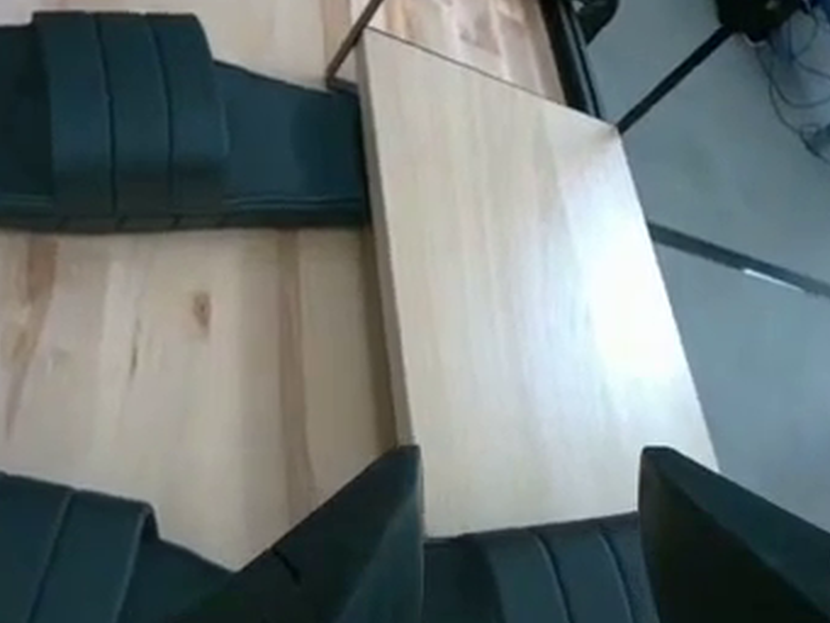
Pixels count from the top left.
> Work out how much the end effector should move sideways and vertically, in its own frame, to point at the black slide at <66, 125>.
The alignment correction needed for the black slide at <66, 125> in the gripper's own frame is 0.168 meters left and 0.027 meters up.
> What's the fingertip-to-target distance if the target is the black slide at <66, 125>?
Measured from the fingertips, the black slide at <66, 125> is 0.274 meters away.
